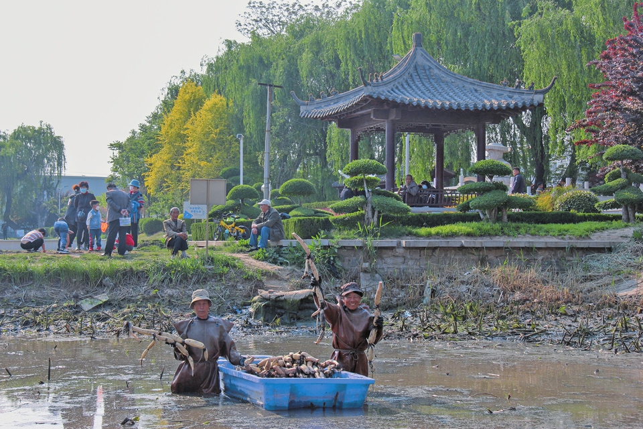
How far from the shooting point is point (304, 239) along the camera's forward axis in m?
16.7

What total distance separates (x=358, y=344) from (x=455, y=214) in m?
10.4

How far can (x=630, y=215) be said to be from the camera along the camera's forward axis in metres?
17.3

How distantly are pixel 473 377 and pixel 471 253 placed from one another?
22.9 ft

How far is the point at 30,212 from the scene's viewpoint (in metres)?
59.1

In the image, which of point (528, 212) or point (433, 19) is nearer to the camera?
point (528, 212)

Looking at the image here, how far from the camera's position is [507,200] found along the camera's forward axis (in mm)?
16266

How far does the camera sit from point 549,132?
78.7 feet

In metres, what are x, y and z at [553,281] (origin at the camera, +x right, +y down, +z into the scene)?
(4.36, 1.25, 13.93)

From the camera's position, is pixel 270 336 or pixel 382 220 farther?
pixel 382 220

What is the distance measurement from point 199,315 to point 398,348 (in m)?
4.05

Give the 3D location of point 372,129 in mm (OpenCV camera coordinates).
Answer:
(1377, -2326, 20188)

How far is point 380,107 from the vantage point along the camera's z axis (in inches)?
722

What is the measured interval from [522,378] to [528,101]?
11420 mm

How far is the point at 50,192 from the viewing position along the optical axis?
58.8 meters

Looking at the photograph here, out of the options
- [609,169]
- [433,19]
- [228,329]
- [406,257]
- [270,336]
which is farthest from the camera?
[433,19]

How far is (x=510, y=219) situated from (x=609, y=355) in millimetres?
7738

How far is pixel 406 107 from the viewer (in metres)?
18.2

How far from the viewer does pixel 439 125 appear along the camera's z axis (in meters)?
19.6

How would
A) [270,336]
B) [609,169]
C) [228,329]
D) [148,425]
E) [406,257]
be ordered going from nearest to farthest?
1. [148,425]
2. [228,329]
3. [270,336]
4. [406,257]
5. [609,169]

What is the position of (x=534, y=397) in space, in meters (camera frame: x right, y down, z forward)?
(2.16, 1.86, 7.51)

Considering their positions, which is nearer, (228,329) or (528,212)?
(228,329)

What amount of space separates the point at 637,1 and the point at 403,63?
756 cm
